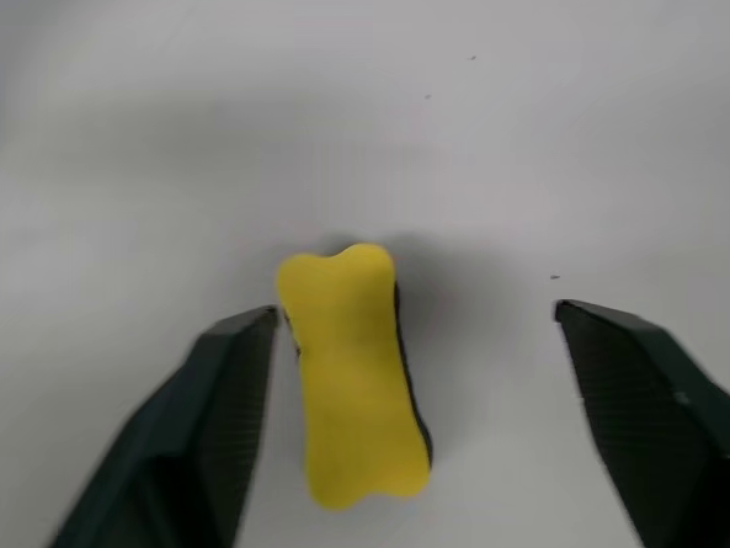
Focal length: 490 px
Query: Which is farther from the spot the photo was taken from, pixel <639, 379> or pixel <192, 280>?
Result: pixel <192, 280>
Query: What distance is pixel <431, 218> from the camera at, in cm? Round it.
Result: 15
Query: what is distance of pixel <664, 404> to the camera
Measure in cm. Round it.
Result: 7
